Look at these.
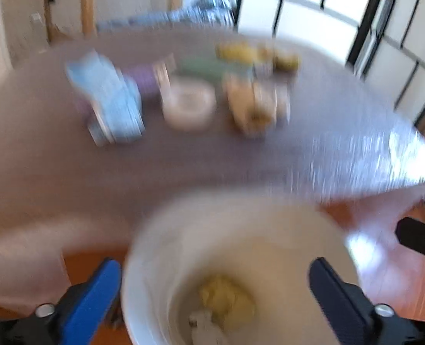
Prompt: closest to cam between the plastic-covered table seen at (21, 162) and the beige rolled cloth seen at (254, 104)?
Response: plastic-covered table

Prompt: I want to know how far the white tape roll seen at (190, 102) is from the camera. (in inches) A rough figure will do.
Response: 8

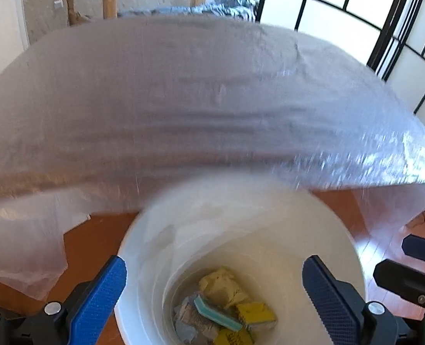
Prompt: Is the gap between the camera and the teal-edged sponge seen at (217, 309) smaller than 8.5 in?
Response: No.

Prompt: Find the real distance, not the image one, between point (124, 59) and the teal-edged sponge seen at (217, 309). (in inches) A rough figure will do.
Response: 16

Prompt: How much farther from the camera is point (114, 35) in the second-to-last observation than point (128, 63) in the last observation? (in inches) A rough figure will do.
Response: 6

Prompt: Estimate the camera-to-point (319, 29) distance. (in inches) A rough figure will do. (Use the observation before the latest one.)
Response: 41

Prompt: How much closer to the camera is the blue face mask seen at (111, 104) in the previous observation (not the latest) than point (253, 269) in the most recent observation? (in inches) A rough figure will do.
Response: 9

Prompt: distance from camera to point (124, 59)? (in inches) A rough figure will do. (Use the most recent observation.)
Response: 10

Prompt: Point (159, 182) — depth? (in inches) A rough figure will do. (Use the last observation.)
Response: 6

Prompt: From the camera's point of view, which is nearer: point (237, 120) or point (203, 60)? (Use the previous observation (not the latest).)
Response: point (237, 120)

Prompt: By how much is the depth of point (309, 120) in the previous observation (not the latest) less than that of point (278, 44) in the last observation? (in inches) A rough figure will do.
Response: 5

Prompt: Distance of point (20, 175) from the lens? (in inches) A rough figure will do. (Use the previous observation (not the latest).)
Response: 6

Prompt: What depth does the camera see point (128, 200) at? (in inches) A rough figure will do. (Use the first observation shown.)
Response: 6

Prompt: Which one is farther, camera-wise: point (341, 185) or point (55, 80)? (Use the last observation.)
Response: point (55, 80)

